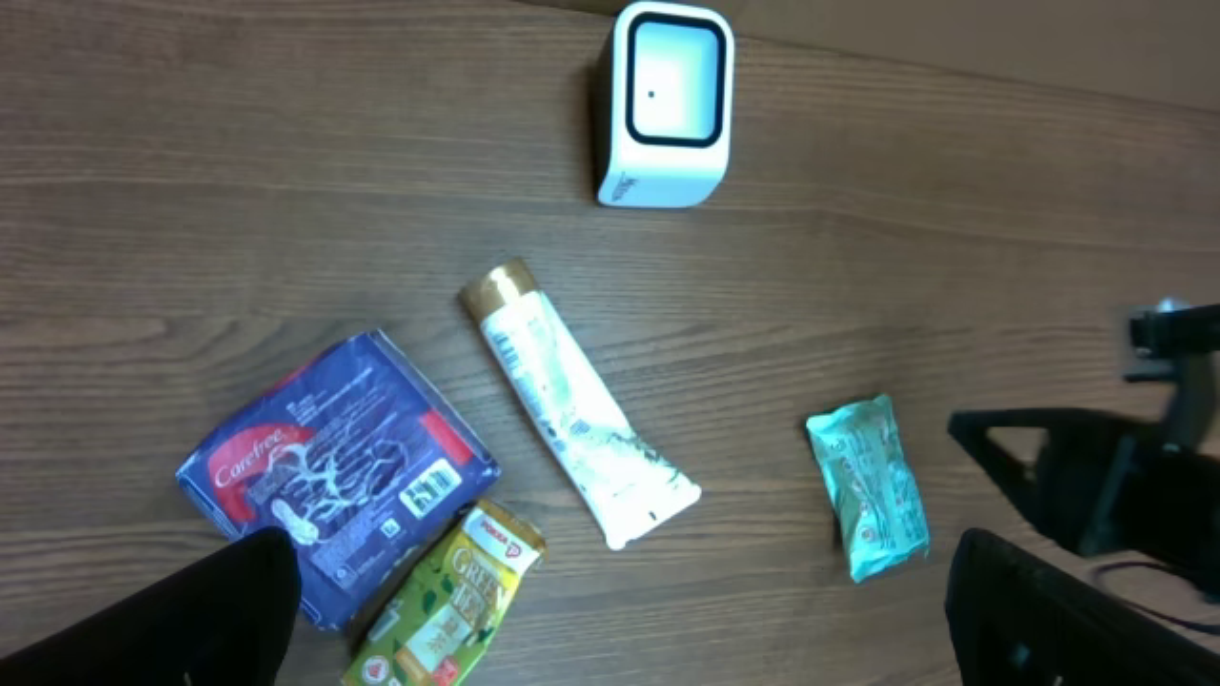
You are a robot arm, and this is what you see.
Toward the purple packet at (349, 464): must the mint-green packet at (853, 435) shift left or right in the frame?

Left

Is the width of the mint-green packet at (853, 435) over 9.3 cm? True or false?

False

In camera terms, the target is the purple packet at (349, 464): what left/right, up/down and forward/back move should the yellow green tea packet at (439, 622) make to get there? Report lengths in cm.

Left 4.6 cm, up 9.6 cm, back 1.5 cm

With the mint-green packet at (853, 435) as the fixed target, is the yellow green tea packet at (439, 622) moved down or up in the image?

Up

